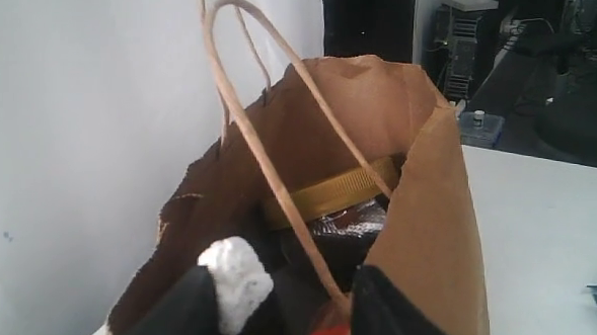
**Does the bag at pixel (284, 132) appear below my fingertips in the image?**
No.

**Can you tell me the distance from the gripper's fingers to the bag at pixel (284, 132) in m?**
0.225 meters, roughly.

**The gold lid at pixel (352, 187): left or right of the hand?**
Right, as far as I can tell.

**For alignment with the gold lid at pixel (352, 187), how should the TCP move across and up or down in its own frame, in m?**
Move 0.042 meters right and 0.043 meters down.

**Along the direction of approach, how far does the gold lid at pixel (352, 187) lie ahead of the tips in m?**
Roughly 0.172 meters ahead of the tips.

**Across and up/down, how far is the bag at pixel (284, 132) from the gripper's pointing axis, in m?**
Move 0.003 meters right and 0.023 meters down.

